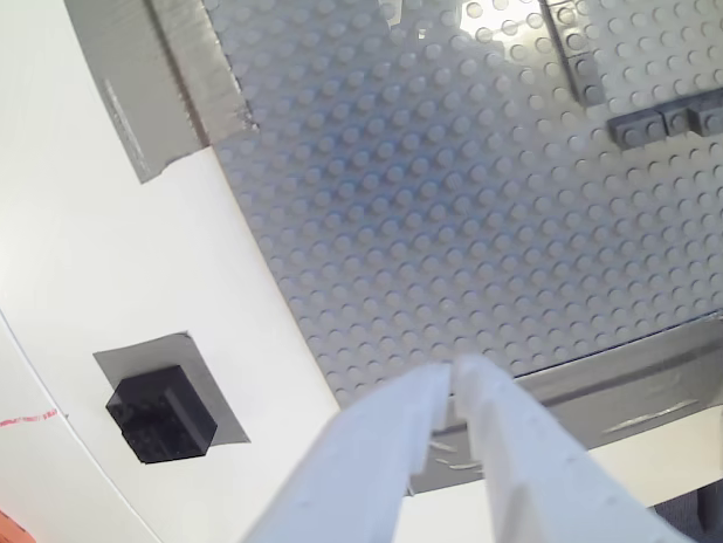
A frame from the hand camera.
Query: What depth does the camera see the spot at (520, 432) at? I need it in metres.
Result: 0.090 metres
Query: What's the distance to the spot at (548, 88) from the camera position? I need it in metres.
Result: 0.177 metres
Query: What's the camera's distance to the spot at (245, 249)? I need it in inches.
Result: 8.4 inches
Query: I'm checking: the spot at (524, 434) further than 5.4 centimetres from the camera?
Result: Yes
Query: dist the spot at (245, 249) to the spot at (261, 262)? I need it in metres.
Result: 0.007 metres
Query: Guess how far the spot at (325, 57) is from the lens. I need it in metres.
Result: 0.180 metres
